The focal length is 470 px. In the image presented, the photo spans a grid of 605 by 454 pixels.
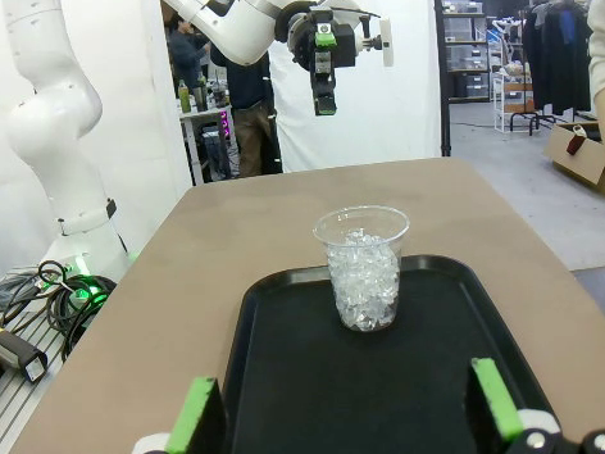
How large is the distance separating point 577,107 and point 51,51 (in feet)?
14.177

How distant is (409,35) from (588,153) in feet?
5.391

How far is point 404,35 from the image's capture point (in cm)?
227.8

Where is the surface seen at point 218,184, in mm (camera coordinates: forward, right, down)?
(974, -177, -91)

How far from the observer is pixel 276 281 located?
53.3cm

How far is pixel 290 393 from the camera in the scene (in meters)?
0.375

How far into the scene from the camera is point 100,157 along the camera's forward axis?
1885 mm

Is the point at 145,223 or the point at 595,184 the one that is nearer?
the point at 145,223

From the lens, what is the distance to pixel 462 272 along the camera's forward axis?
49.1 centimetres

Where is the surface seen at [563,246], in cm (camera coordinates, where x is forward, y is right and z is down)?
(227.1, 141.7, 10.4)

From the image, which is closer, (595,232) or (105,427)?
(105,427)

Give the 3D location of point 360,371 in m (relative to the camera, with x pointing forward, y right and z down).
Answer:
(0.386, 0.050, 0.124)

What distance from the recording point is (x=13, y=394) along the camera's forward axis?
1.902 feet

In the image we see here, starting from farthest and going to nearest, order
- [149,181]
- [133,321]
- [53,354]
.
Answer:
[149,181]
[53,354]
[133,321]

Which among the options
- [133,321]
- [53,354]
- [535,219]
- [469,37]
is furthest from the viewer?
[469,37]

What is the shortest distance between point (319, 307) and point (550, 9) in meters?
4.071

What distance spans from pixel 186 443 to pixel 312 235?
0.558 m

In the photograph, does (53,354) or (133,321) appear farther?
(53,354)

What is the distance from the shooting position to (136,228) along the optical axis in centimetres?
203.7

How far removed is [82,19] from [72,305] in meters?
1.445

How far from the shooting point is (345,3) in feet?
2.106

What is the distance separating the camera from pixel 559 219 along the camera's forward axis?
2557 mm

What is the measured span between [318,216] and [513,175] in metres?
3.051
